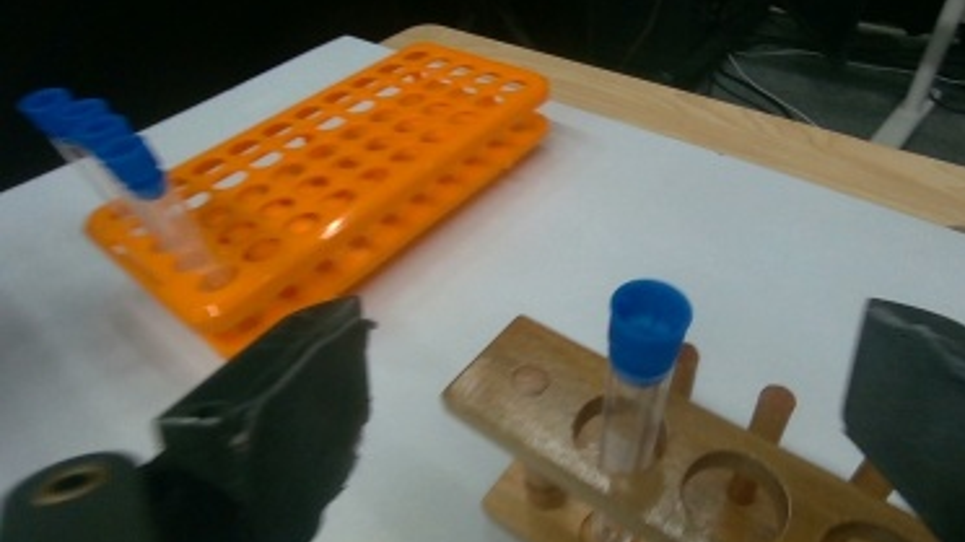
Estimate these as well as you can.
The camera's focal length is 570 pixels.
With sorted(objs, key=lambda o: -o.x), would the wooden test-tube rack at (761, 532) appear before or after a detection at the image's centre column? Before
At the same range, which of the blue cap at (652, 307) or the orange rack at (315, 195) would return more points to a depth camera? The orange rack
